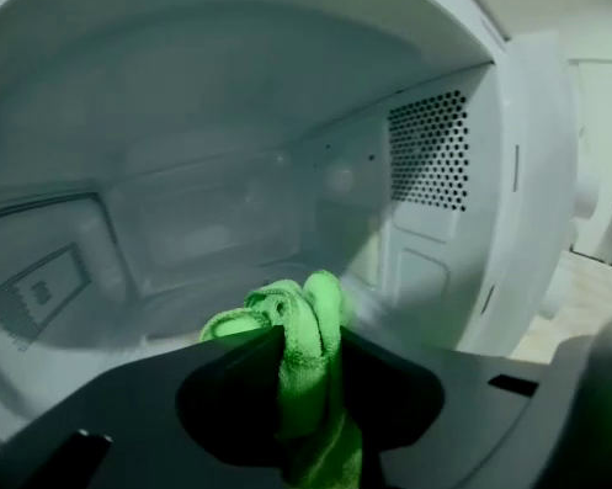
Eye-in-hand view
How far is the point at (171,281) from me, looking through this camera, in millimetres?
It's roughly 252 millimetres from the lens.
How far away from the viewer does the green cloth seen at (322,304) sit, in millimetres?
Somewhere near 89 millimetres.
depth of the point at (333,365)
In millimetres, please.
The depth is 89 millimetres.
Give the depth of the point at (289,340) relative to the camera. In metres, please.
Somewhere near 0.087 metres.
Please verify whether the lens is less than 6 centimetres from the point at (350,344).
Nope.
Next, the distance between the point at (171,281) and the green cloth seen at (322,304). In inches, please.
Around 10.7 inches.
